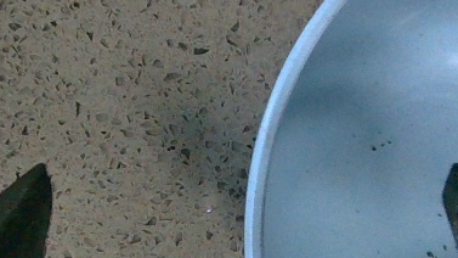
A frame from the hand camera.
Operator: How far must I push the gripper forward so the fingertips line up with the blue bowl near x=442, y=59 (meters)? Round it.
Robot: Along where the gripper points, the separation between its tips and the blue bowl near x=442, y=59 is 0.05 m.
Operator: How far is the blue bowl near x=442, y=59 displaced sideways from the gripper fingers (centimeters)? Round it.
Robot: To be in line with the blue bowl near x=442, y=59, the fingertips should slide 6 cm to the right.
